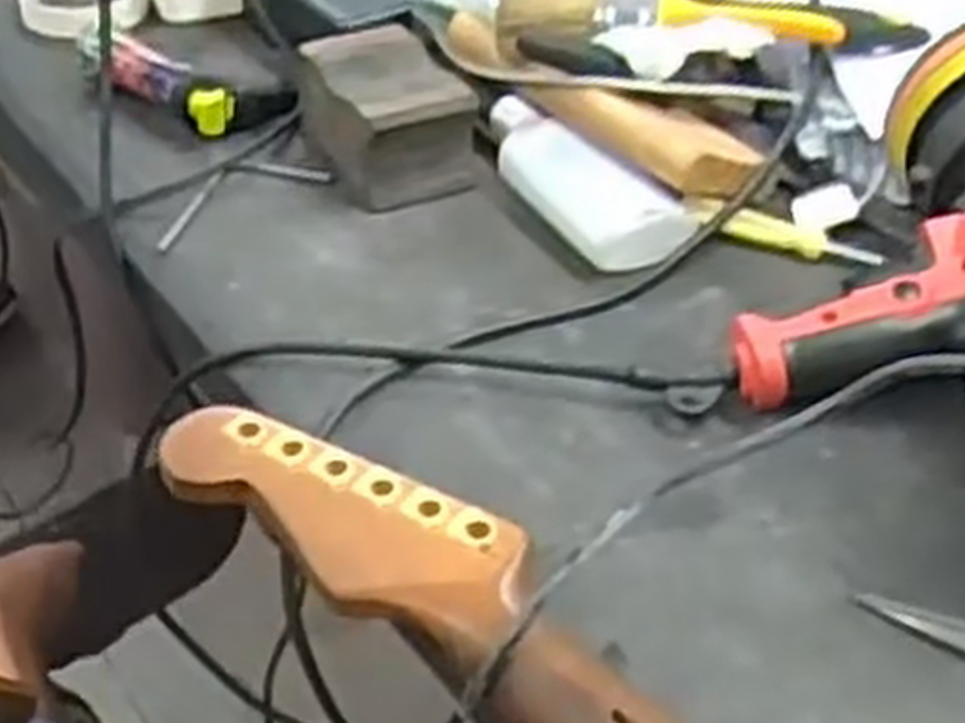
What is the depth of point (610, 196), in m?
0.80
